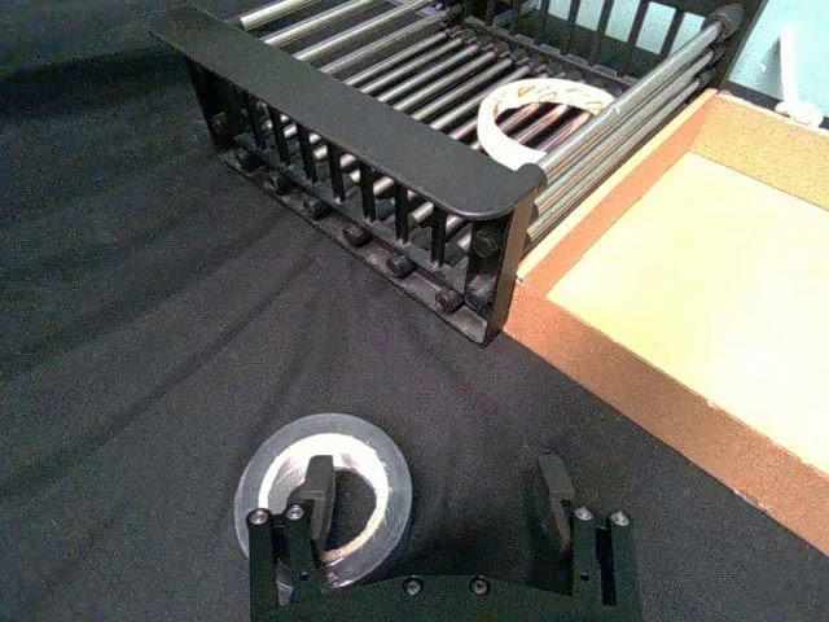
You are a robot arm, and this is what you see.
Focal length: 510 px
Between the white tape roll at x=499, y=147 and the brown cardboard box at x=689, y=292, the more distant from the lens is the white tape roll.
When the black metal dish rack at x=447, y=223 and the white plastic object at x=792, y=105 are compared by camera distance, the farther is the white plastic object.
